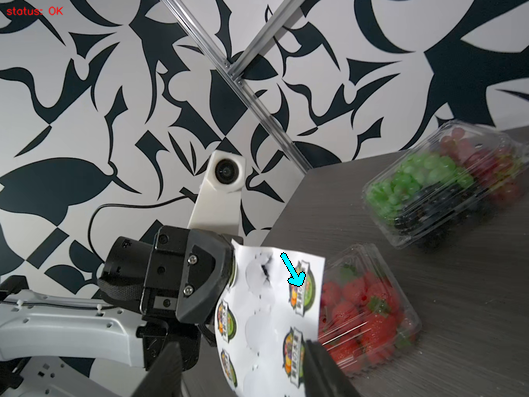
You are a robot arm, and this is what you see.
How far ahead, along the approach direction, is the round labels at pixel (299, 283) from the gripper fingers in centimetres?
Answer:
1.5
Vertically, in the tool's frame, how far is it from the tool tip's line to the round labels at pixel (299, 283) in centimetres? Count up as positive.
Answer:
+1.7
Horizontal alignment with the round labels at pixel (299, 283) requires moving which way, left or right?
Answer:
right
